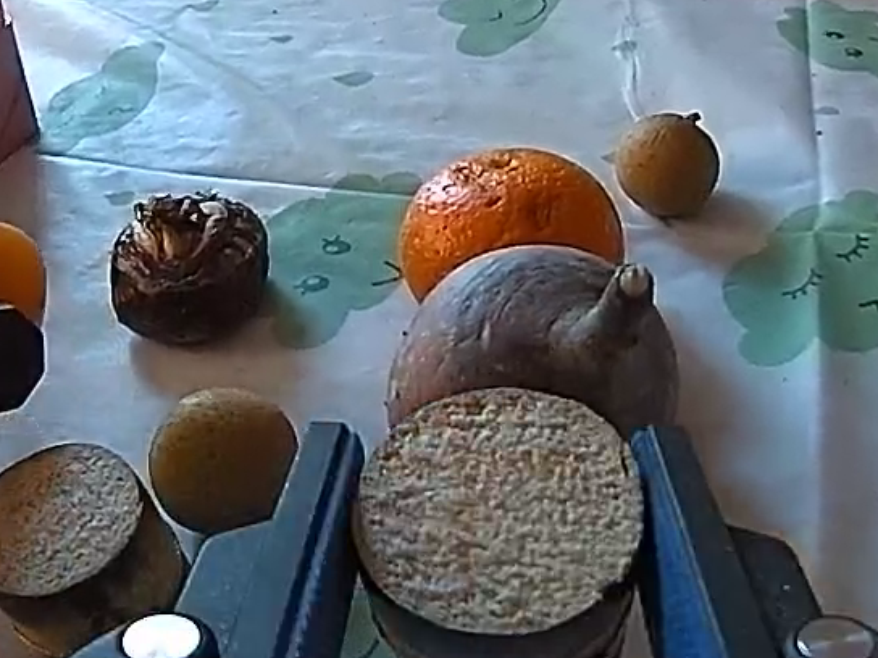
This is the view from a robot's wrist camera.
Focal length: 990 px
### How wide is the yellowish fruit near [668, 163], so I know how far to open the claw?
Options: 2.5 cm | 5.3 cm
2.5 cm

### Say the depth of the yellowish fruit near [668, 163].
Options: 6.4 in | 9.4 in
9.4 in

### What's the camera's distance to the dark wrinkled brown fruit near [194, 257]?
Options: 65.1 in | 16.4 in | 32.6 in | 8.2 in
8.2 in

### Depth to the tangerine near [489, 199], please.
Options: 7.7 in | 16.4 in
7.7 in

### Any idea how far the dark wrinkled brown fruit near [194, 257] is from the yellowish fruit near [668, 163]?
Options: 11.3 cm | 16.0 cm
11.3 cm

